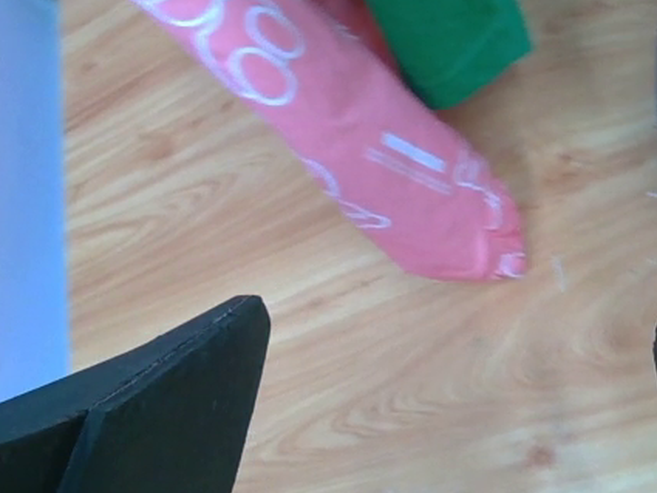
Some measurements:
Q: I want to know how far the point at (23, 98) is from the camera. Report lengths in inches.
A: 26.9
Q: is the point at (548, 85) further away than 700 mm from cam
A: No
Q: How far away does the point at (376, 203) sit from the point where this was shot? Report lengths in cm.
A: 29.6
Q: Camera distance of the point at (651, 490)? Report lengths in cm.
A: 32.0
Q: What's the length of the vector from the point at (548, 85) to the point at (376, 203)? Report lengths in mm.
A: 188
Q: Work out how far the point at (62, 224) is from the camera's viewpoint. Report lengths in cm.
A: 65.8
